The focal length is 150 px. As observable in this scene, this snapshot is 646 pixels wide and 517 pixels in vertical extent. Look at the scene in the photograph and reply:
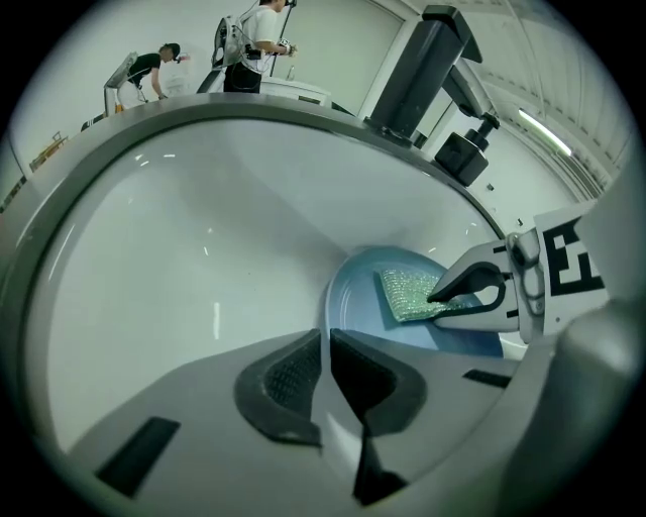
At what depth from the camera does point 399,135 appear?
5.09 inches

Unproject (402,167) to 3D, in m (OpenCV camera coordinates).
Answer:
(0.084, -0.095, 0.138)

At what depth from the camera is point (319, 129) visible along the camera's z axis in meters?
0.100

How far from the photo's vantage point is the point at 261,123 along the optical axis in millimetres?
84

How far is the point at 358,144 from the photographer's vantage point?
0.375 feet

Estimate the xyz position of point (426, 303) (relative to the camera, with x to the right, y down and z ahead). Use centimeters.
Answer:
(12.9, 6.0, 16.5)

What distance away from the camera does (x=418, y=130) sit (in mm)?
2349

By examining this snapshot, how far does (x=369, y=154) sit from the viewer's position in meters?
0.123

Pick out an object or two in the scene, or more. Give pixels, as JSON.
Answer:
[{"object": "plate", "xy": [356, 303]}]

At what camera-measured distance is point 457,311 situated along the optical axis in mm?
141

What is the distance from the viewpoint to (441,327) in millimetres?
151
